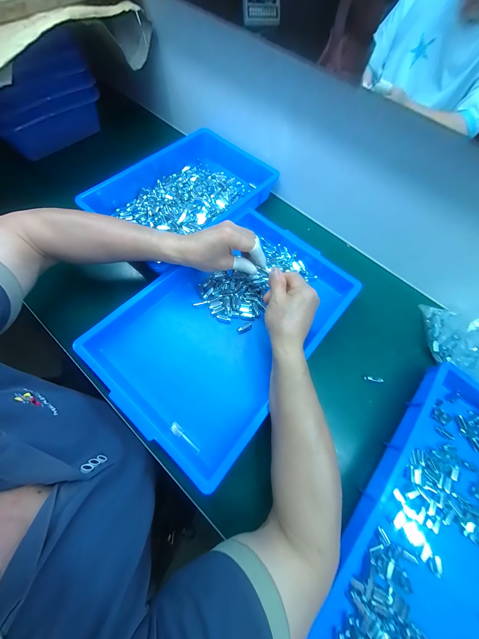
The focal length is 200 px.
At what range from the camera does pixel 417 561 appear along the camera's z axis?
26.7 centimetres

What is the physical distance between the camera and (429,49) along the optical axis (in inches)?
25.84

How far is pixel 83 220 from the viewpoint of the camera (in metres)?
0.29

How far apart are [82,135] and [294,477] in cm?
89.4

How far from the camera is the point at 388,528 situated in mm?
283

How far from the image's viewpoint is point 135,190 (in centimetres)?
45.9

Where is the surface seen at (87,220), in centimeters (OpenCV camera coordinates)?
(-22.1, -14.3, 29.5)

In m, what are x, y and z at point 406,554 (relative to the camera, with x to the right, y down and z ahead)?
(0.225, 0.316, 0.273)

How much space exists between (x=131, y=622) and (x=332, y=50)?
683 millimetres

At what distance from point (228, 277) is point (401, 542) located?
1.567 ft

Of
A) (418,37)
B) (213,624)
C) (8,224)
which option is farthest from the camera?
(418,37)

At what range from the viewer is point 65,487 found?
0.19m

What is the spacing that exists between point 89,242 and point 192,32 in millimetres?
508

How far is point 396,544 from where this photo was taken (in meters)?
0.28

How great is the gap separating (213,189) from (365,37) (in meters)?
0.32

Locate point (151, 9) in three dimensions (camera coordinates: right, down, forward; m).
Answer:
(-0.180, -0.637, 0.417)

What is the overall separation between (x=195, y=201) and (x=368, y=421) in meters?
0.55

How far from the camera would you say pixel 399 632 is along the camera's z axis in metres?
0.24

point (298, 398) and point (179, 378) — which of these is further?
point (179, 378)

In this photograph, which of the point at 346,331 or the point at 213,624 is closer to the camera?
the point at 213,624

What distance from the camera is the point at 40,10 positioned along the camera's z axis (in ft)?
1.01

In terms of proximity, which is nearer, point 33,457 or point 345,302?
point 33,457

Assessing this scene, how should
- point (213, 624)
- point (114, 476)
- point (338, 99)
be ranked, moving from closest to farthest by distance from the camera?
point (213, 624) < point (114, 476) < point (338, 99)
